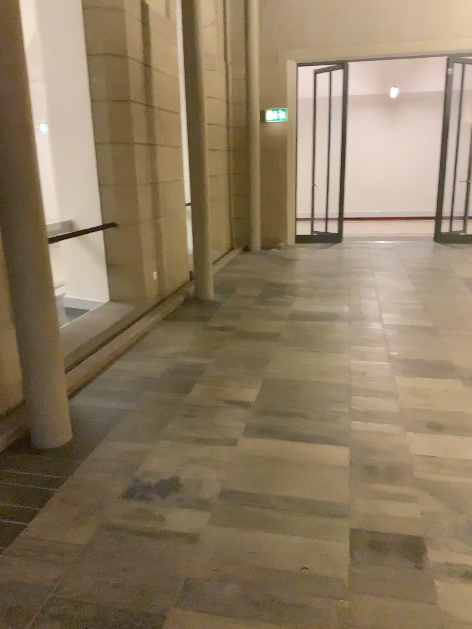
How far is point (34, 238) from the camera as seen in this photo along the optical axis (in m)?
2.68

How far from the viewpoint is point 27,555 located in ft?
6.82

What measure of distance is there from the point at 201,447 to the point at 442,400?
1.60 m

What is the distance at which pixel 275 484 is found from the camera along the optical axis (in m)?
2.53

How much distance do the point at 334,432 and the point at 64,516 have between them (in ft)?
4.94

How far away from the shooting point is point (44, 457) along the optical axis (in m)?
2.80

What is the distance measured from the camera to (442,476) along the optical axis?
8.34 feet

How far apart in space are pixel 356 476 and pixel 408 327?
8.27ft

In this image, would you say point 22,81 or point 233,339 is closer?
point 22,81

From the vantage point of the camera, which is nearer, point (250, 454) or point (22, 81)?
point (22, 81)

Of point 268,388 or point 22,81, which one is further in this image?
point 268,388

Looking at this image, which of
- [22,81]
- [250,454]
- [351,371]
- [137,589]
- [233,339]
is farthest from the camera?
[233,339]

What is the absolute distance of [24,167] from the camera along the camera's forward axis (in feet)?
8.45

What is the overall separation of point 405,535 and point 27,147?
2.45 meters

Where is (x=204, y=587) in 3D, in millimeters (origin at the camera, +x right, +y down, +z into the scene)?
(-113, 1018, 1908)

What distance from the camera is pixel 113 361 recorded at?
4.09 m

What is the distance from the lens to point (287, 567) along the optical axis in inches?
78.5

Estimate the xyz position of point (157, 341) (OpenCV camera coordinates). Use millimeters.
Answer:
(-671, 293, 4531)

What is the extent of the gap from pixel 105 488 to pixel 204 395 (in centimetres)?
111

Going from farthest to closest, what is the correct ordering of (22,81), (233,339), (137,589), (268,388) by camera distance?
(233,339), (268,388), (22,81), (137,589)

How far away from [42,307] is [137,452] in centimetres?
92

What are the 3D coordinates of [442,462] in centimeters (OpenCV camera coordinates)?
(106, 79, 267)

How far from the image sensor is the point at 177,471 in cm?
264
